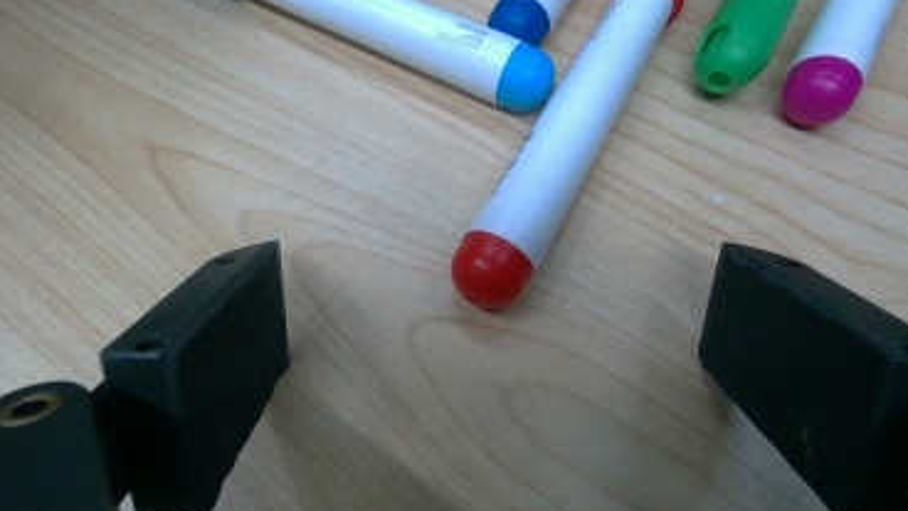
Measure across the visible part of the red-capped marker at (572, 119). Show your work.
True size: about 1.5 cm
Opposite edges: (546, 103), (605, 139)
Size in pixels = sqrt((605 - 546)^2 + (139 - 103)^2) = 69 px
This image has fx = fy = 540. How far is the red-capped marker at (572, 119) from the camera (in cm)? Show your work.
Depth = focal length * true size / size in pixels = 540 * 1.5 / 69 = 11.7 cm
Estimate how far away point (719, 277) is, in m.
0.085
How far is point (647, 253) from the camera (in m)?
0.112
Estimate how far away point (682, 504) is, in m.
0.090
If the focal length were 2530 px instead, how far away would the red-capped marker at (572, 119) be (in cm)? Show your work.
Depth = focal length * true size / size in pixels = 2530 * 1.5 / 69 = 55.0 cm
